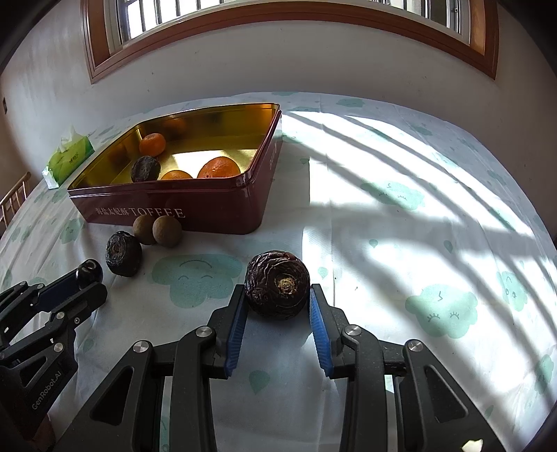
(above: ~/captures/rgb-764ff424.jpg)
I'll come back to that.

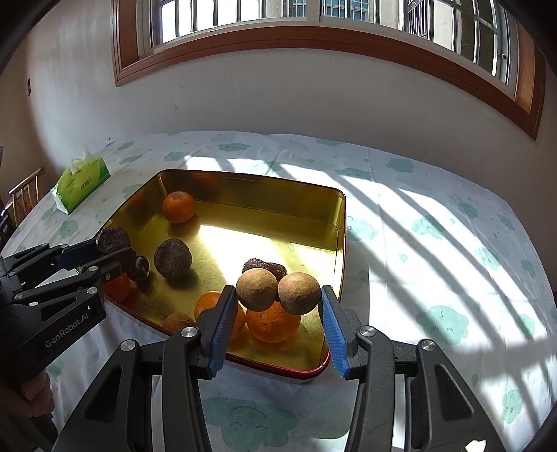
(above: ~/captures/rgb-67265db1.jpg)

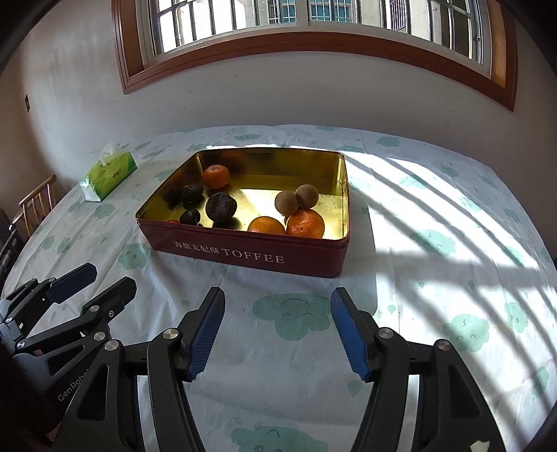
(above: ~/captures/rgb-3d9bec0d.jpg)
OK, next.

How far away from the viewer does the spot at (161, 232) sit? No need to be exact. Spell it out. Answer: Two hundred nine millimetres
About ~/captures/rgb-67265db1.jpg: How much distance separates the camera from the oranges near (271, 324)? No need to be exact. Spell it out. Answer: One hundred thirty-one millimetres
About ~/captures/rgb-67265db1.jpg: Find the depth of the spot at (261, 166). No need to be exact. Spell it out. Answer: Three hundred forty-one millimetres
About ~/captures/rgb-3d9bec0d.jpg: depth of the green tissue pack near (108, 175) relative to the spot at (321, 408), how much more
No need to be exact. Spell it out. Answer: Two hundred thirty-two millimetres
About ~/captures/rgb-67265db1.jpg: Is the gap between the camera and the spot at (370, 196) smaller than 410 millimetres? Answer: Yes
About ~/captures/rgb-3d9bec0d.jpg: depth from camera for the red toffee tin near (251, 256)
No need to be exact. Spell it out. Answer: One hundred ninety-eight millimetres
